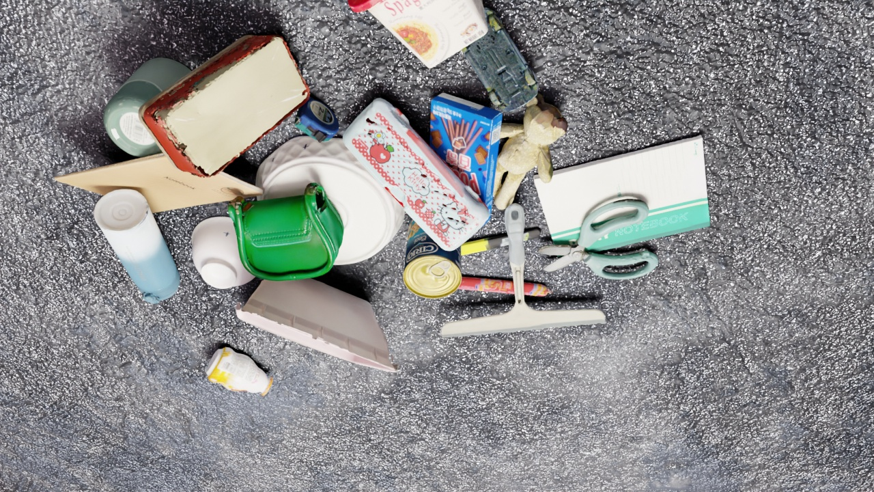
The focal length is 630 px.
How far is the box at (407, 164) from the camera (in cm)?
76.6
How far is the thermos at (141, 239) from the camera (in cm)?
86.9
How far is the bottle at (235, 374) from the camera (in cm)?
108.4
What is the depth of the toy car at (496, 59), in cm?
70.5
